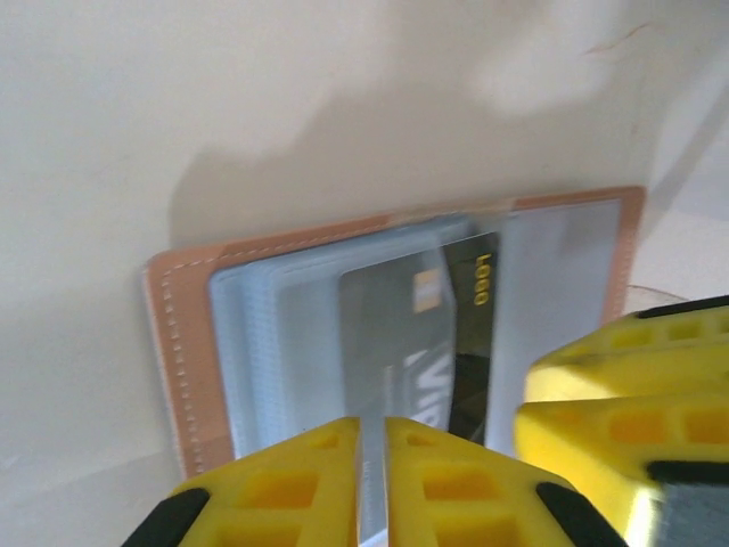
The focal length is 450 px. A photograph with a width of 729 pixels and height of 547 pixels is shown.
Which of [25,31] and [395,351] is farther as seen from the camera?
[395,351]

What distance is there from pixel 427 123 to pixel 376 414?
7.7cm

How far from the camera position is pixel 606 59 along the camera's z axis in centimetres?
14.7

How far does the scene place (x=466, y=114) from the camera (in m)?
0.122

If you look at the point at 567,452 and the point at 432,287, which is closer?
the point at 567,452

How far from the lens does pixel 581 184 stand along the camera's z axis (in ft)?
0.526

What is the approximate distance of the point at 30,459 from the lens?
0.088 m

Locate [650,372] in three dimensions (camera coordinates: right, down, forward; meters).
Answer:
(0.071, 0.025, 0.110)

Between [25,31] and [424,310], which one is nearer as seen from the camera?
[25,31]

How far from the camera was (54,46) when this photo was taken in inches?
2.84

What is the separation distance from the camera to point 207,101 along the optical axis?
0.285 ft

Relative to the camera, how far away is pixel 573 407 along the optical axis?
4.00 inches

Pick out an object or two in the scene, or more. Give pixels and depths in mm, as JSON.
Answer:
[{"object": "holder", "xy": [183, 343], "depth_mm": 95}]

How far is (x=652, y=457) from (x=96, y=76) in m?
0.119

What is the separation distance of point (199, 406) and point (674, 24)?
202mm

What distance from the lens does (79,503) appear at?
0.096m

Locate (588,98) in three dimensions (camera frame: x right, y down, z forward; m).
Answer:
(0.075, -0.058, 0.148)

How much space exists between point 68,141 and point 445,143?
87 millimetres
